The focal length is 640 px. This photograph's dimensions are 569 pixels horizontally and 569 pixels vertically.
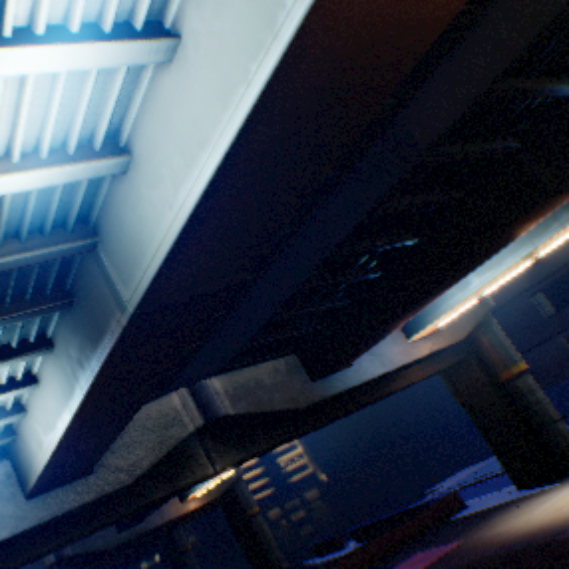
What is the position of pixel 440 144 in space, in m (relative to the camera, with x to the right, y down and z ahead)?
(3.16, -2.91, 15.20)

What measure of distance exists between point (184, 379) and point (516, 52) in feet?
50.5

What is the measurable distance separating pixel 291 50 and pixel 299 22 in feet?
0.93

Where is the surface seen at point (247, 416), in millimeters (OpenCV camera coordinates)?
(-1385, 4655, 21893)

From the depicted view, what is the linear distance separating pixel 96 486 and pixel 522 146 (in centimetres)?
1414

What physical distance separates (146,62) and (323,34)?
194 centimetres

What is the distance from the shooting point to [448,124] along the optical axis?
13933mm

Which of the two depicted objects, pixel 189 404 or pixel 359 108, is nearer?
pixel 359 108

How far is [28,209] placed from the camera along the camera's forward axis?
8.19 m

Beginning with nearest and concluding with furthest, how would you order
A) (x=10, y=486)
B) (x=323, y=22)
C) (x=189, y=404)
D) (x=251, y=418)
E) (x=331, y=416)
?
(x=323, y=22) < (x=10, y=486) < (x=189, y=404) < (x=251, y=418) < (x=331, y=416)

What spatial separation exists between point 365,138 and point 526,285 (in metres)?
31.2

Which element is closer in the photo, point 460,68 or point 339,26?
point 339,26

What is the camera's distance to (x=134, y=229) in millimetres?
8520

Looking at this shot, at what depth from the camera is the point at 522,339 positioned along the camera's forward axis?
4173 centimetres

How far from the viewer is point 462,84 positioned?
13572 mm

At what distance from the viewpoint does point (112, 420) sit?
14.0m

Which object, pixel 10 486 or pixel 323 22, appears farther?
pixel 10 486

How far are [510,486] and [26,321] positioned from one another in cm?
3016

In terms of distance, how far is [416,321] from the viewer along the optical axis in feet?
88.0

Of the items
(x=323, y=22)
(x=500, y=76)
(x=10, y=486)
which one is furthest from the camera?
(x=10, y=486)

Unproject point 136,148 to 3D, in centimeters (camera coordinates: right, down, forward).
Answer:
(-191, -168, 802)

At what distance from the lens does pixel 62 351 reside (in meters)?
11.6

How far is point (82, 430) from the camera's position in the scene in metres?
13.4
